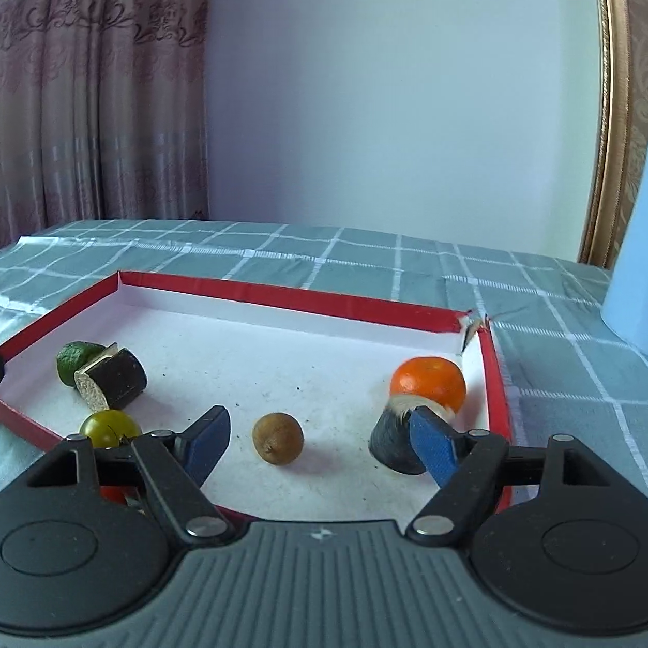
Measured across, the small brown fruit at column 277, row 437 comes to 2.5 cm.
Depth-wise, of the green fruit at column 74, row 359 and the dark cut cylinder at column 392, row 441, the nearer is the dark cut cylinder.
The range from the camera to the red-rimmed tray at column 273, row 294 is 30.3 cm.
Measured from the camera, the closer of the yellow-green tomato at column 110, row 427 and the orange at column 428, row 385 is the yellow-green tomato.
